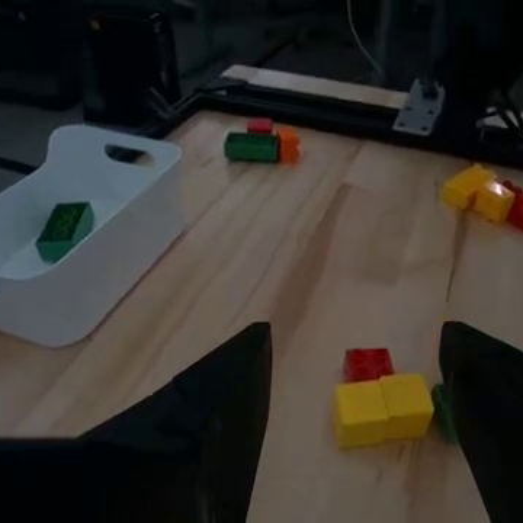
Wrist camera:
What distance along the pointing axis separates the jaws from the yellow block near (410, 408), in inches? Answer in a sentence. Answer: For the fingertips to be even with the yellow block near (410, 408), the arm must advance 6.0 inches.
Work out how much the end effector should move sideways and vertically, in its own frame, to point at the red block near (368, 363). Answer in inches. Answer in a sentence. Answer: The in-plane displacement from the gripper axis to the red block near (368, 363) amounts to 1.0 inches right and 4.9 inches down.
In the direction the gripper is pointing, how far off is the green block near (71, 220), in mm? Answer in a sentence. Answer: Along the tool axis, the green block near (71, 220) sits beyond the tool tip by 330 millimeters.
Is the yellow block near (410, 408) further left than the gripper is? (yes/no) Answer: no
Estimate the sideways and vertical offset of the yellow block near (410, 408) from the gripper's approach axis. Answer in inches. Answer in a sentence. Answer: The alignment correction needed for the yellow block near (410, 408) in the gripper's frame is 1.9 inches right and 5.2 inches down.
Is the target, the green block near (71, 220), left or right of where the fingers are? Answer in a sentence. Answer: The side of the gripper that the green block near (71, 220) is on is the left.
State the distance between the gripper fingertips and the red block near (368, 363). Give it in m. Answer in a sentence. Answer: The gap from the gripper tips to the red block near (368, 363) is around 0.232 meters.
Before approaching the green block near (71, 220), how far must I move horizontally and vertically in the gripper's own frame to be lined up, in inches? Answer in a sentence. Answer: The in-plane displacement from the gripper axis to the green block near (71, 220) amounts to 9.6 inches left and 2.1 inches down.
